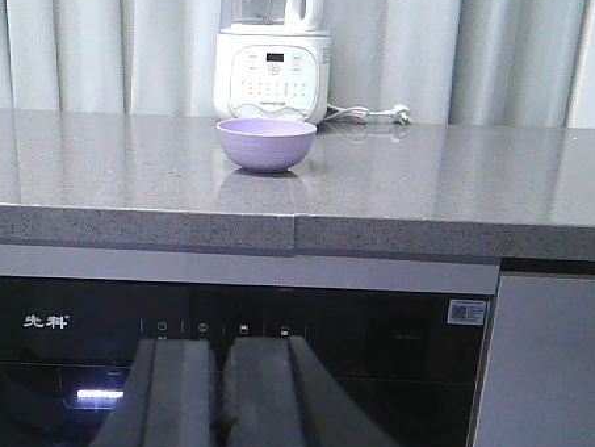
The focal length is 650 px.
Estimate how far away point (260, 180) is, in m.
0.83
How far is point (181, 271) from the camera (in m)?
0.74
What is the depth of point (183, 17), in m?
1.28
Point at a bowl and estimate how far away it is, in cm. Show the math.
Pixel: (263, 145)
Opposite edges: (221, 145), (310, 145)
Size in pixels = 310 - 221 = 89 px
Physical size ≈ 11.7 cm
Depth = focal length * physical size / size in pixels = 650 * 11.7 / 89 = 85.4 cm
